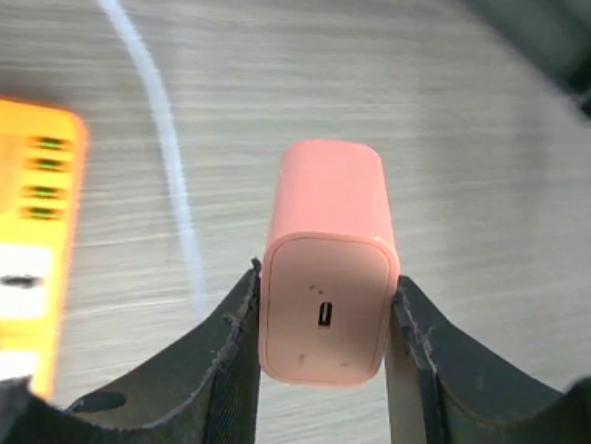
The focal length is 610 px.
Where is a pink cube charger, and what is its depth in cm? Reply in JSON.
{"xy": [326, 284], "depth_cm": 12.5}
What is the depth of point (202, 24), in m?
0.310
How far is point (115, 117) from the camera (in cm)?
30.1
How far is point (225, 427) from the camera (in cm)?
9.1
